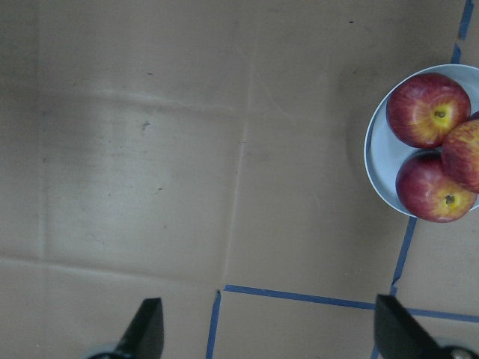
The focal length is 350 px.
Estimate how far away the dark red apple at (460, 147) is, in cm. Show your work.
True size: about 5.9 cm
Edge pixels: (460, 125), (460, 183)
Size in pixels = 183 - 125 = 58 px
Depth = focal length * true size / size in pixels = 350 * 5.9 / 58 = 35.6 cm
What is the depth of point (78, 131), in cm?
42.6
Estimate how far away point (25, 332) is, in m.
0.50
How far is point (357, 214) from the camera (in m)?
0.45
